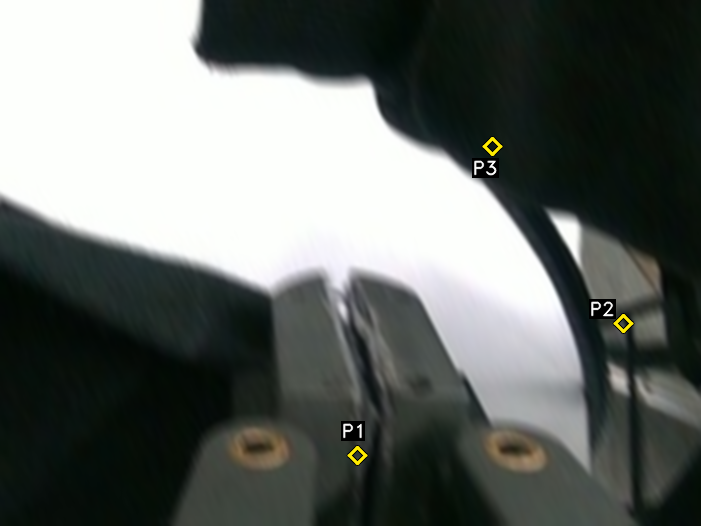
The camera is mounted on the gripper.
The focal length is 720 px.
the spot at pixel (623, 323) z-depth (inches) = 52
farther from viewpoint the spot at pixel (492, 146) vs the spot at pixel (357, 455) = spot at pixel (492, 146)
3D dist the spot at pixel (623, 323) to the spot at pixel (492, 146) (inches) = 49
